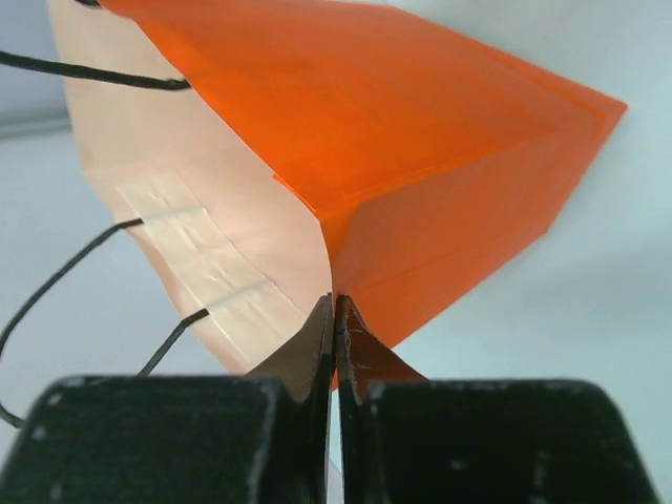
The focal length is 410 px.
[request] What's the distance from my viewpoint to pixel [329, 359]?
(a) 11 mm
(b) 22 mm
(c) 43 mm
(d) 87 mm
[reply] (d)
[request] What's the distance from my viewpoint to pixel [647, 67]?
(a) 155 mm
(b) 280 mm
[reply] (b)
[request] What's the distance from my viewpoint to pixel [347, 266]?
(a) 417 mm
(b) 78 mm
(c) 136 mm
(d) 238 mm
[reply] (c)
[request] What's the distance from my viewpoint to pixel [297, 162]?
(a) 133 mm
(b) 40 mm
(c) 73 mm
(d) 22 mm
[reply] (a)
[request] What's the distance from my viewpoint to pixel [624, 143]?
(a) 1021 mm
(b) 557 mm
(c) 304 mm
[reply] (c)
